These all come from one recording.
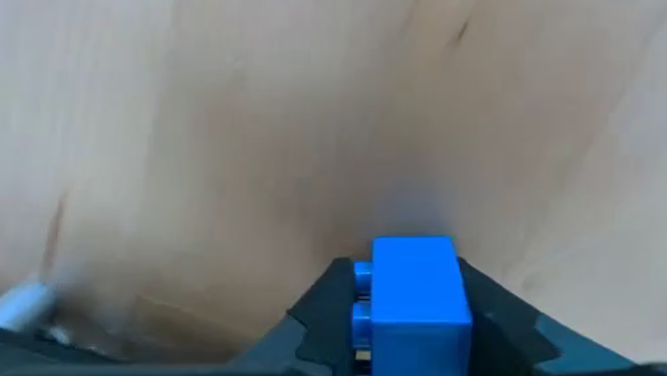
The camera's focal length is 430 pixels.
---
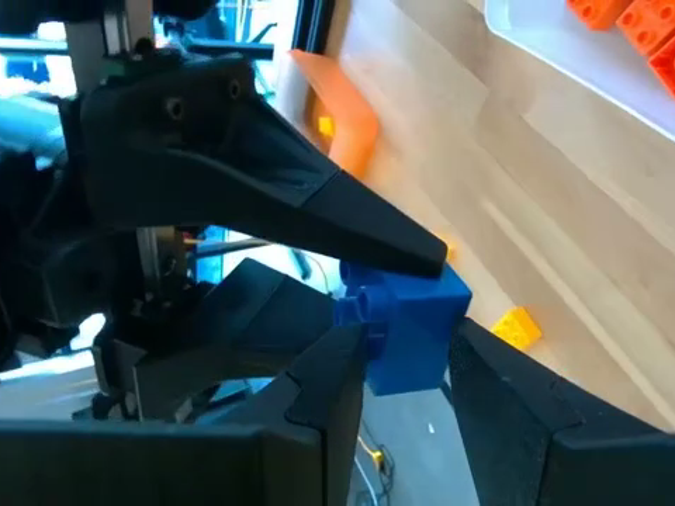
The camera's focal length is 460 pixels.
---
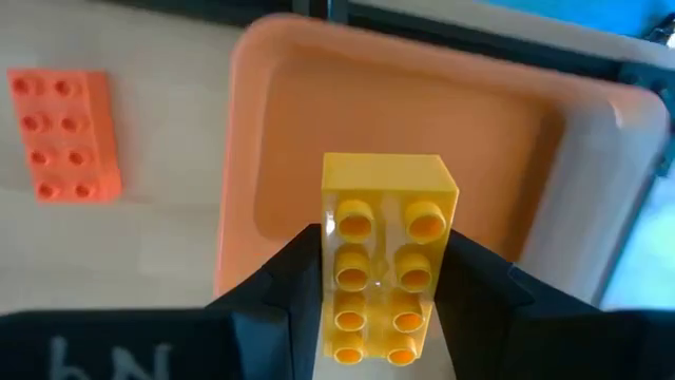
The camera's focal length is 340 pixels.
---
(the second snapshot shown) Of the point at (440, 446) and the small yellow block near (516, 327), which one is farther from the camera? The point at (440, 446) is deeper.
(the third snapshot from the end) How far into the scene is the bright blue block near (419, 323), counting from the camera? It's 7.5 cm away.
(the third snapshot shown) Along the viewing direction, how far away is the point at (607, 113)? Its depth is about 19.4 cm.
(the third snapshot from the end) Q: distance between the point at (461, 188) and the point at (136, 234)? Best guess: 8.3 cm.
